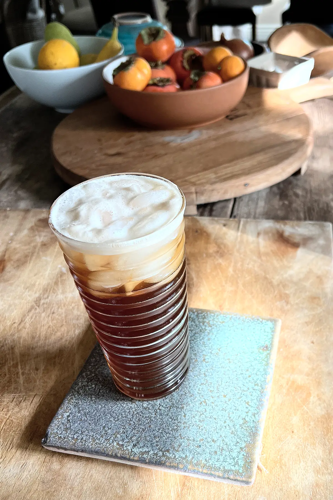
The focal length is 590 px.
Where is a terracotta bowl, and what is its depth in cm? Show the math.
Location: (176, 102)
Edges: (111, 101), (237, 103)
Span in the image = sqrt((237 - 111)^2 + (103 - 101)^2) = 126 px
True span ≈ 22.5 cm
Distance = focal length * true span / span in the image = 590 * 22.5 / 126 = 105.4 cm
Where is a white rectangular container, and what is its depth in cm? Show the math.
Location: (279, 70)
Edges: (249, 71), (312, 69)
Span in the image = sqrt((312 - 249)^2 + (71 - 69)^2) = 63 px
True span ≈ 12.8 cm
Distance = focal length * true span / span in the image = 590 * 12.8 / 63 = 119.9 cm
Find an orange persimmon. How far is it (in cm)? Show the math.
Location: (155, 44)
Edges: (136, 40), (174, 48)
Span in the image = sqrt((174 - 136)^2 + (48 - 40)^2) = 39 px
True span ≈ 7.4 cm
Distance = focal length * true span / span in the image = 590 * 7.4 / 39 = 111.9 cm
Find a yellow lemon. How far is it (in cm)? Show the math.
Location: (58, 55)
Edges: (38, 56), (78, 55)
Span in the image = sqrt((78 - 38)^2 + (56 - 55)^2) = 40 px
True span ≈ 7.9 cm
Distance = focal length * true span / span in the image = 590 * 7.9 / 40 = 116.5 cm
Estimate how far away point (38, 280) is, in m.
0.819
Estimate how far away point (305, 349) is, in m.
0.717
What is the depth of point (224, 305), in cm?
77.1
